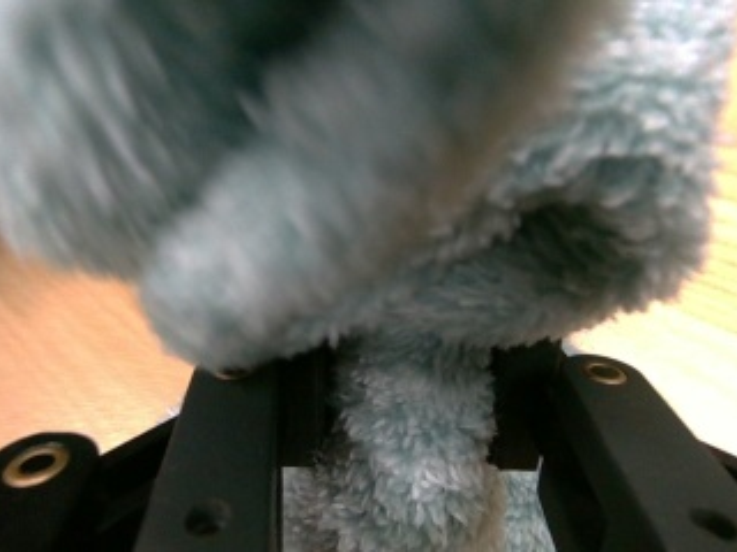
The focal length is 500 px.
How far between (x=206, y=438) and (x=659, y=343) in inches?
4.43

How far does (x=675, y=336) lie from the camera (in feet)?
0.413

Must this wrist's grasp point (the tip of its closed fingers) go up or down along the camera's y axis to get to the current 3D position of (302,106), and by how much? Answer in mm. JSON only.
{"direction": "up", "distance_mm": 25}

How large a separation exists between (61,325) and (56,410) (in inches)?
1.07

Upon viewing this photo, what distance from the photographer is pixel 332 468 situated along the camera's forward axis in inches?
3.09

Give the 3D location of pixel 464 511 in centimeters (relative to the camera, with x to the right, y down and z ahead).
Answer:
(1.4, 3.5, 7.5)

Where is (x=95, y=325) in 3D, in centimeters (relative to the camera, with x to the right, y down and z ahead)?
(-8.1, 1.5, 14.5)

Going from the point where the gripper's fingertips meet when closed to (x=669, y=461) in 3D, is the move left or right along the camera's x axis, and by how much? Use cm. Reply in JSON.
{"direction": "right", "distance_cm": 3.0}

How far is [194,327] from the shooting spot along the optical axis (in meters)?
0.065

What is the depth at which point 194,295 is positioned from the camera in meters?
0.063

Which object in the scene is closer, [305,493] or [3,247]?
[305,493]

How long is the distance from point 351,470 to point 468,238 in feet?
0.131

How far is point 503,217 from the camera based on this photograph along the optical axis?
0.064m

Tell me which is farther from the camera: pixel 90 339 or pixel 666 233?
pixel 90 339

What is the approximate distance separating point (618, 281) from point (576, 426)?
20 mm

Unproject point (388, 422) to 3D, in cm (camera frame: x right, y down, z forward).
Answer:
(0.3, 2.2, 7.6)

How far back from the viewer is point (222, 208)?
2.37 inches

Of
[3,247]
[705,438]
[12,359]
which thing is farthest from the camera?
[3,247]

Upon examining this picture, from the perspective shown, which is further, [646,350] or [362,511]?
[646,350]

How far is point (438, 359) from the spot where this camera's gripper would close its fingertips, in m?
0.037

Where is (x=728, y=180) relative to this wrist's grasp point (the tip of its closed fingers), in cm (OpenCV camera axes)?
(10.1, -3.4, 3.7)

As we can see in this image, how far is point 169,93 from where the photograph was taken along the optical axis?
53 millimetres

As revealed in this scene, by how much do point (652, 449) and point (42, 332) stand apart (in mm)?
157

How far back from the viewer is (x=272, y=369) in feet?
0.242

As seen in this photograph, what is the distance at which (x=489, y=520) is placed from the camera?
0.079 meters

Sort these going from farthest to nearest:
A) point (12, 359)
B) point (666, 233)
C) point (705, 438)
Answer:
point (12, 359), point (705, 438), point (666, 233)
